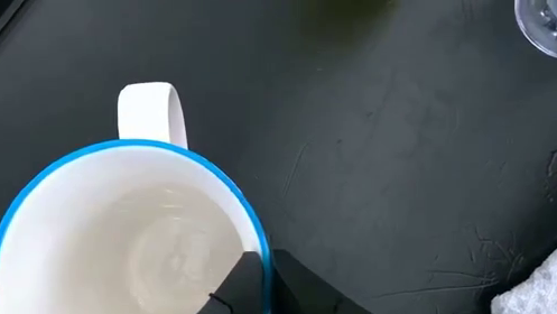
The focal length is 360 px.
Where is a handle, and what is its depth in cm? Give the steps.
Location: (150, 112)
Edges: (118, 115), (183, 115)
Span in the image = 183 - 118 = 65 px
Real span: about 2.5 cm
Distance from the camera = focal length * real span / span in the image = 360 * 2.5 / 65 = 13.8 cm
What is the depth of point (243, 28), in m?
0.222
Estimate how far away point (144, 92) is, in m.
0.129
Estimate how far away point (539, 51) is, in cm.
21.5
